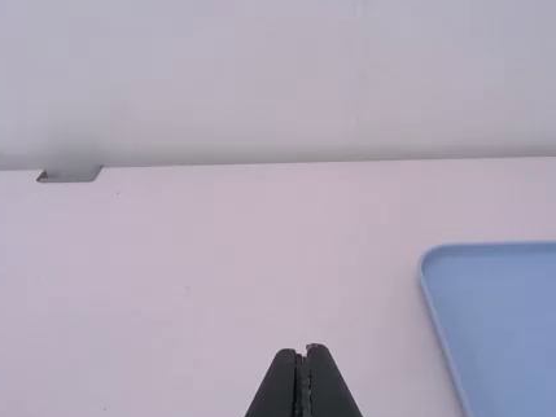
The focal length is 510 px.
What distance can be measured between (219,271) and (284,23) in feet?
0.87

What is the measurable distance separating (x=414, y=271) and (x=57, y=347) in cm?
27.5

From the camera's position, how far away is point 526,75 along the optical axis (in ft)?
1.78

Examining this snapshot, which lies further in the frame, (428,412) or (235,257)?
(235,257)

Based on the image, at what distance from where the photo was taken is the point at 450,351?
1.120ft

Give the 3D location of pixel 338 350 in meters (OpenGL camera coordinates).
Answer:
(0.042, -0.097, -0.351)

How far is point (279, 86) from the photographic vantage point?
55.4 centimetres

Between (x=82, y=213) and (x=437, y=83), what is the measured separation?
1.299 ft

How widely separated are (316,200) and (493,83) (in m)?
0.24

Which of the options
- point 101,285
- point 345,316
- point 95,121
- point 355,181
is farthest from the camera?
point 95,121

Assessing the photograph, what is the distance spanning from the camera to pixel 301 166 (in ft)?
1.88

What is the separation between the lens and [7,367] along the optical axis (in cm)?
34.9

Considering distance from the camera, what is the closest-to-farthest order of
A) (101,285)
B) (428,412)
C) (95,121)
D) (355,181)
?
(428,412), (101,285), (355,181), (95,121)

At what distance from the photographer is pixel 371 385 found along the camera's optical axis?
32.6 centimetres

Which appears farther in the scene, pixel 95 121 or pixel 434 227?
pixel 95 121

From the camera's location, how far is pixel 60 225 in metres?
0.49

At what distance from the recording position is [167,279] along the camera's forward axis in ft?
1.37

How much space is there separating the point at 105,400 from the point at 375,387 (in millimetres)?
169

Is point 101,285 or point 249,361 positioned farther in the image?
point 101,285

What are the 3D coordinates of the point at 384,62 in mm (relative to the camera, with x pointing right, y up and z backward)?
(115, 157, -538)

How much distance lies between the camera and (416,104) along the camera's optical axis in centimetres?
56.3

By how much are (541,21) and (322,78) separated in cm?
23.6

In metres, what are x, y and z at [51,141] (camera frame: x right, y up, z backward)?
(-0.262, 0.078, -0.595)
